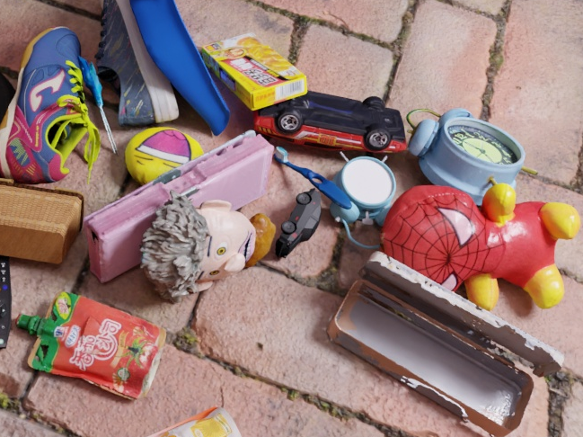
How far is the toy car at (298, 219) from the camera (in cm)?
94.3
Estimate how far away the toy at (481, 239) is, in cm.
91.7
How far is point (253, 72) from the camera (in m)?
1.020
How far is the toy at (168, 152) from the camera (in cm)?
97.4
